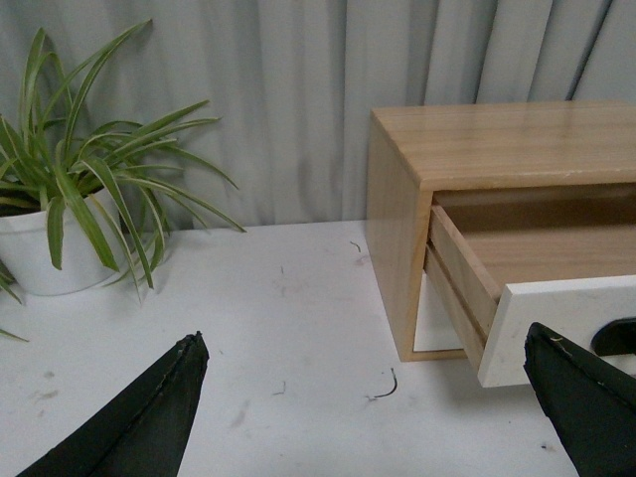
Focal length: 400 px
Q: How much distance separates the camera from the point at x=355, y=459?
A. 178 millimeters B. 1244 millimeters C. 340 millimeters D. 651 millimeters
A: C
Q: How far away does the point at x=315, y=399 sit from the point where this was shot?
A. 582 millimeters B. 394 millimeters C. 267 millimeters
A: B
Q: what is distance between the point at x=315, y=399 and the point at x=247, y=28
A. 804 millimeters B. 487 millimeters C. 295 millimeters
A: B
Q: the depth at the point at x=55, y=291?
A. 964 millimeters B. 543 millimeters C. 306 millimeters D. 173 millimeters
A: B
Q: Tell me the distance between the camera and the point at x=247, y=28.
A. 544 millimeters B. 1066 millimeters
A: A
